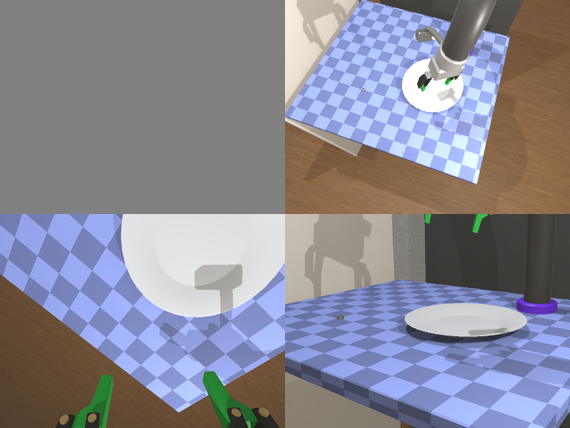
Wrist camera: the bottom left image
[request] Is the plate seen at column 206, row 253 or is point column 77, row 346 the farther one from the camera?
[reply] point column 77, row 346
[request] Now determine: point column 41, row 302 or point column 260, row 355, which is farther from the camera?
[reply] point column 41, row 302
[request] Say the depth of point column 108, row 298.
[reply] 30.8 centimetres
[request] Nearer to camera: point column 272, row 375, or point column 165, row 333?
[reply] point column 165, row 333
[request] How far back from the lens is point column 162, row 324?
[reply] 30.7 centimetres
